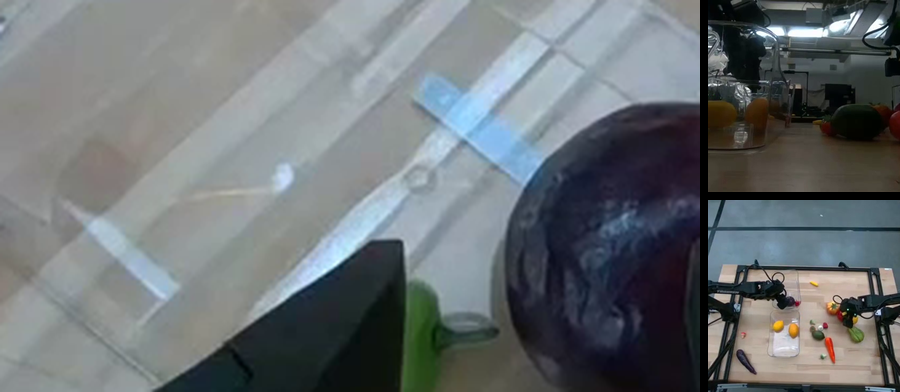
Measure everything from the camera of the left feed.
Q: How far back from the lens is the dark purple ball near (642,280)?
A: ~6.0 inches
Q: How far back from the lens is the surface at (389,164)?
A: ~8.4 inches
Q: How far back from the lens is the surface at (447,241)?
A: ~8.2 inches
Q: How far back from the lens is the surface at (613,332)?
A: ~6.0 inches
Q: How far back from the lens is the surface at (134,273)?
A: ~8.5 inches
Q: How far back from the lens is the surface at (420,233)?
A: ~8.2 inches
